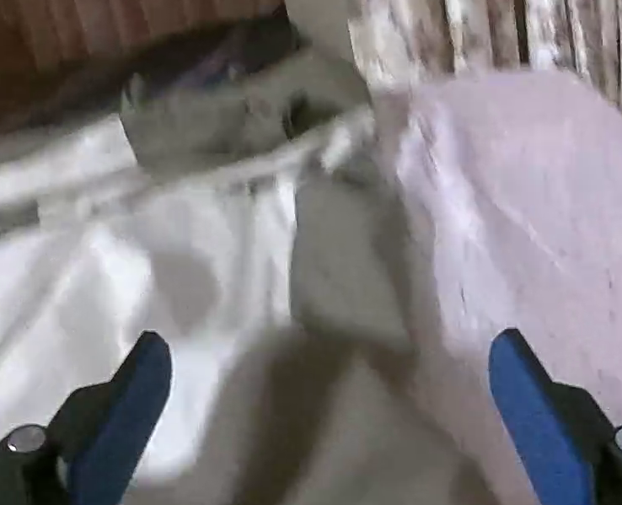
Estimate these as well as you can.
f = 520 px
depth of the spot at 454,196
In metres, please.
0.376 metres
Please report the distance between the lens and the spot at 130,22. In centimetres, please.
324.1 centimetres
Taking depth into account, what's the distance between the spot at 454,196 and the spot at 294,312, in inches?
6.2 inches
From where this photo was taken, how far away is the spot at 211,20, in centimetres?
308.2 centimetres
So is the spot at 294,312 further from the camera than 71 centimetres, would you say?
no
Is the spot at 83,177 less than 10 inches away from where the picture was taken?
no
